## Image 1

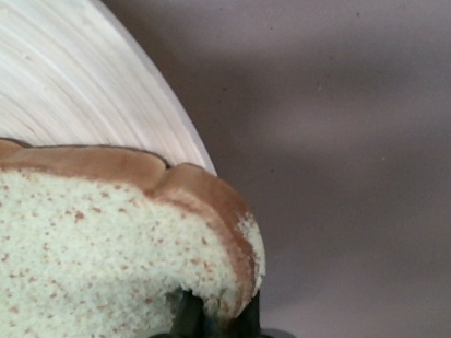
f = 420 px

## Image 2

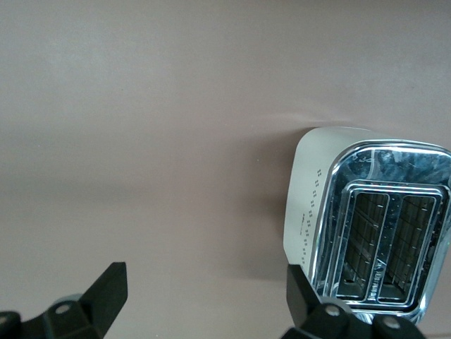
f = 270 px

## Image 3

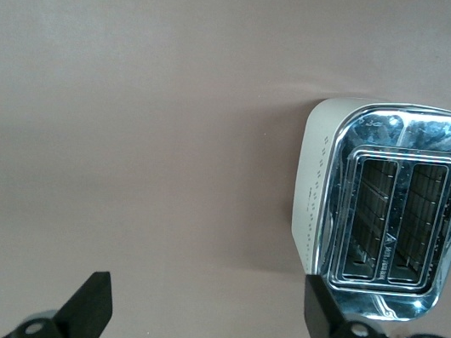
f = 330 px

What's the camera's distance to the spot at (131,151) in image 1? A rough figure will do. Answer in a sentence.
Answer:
The spot at (131,151) in image 1 is at a depth of 160 mm.
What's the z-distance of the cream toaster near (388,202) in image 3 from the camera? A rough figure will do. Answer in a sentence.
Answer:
The z-distance from the camera to the cream toaster near (388,202) in image 3 is 351 mm.
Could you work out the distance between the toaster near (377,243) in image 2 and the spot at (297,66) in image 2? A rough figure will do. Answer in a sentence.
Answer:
The toaster near (377,243) in image 2 and the spot at (297,66) in image 2 are 283 mm apart.
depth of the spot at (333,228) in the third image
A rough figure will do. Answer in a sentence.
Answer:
In camera coordinates, the spot at (333,228) in the third image has a depth of 355 mm.
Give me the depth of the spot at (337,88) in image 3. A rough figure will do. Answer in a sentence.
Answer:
The spot at (337,88) in image 3 lies at roughly 489 mm from the camera.
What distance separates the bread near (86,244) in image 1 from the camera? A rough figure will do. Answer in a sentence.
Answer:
The bread near (86,244) in image 1 is at a depth of 153 mm.
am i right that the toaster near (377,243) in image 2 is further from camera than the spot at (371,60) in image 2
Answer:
No.
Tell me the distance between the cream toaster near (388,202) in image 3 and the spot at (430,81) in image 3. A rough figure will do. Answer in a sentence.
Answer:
Taking depth into account, the cream toaster near (388,202) in image 3 and the spot at (430,81) in image 3 are 249 mm apart.
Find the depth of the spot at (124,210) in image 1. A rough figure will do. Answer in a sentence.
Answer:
The estimated depth of the spot at (124,210) in image 1 from the camera is 144 mm.
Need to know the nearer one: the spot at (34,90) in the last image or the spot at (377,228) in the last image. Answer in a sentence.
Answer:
Between the spot at (34,90) in the last image and the spot at (377,228) in the last image, the one that comes first in depth is the spot at (377,228) in the last image.
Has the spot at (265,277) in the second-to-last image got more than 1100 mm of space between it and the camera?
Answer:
No.
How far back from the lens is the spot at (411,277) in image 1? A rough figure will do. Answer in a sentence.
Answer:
In camera coordinates, the spot at (411,277) in image 1 has a depth of 235 mm.
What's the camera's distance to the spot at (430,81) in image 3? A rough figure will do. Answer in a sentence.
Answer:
The distance from the camera to the spot at (430,81) in image 3 is 480 mm.
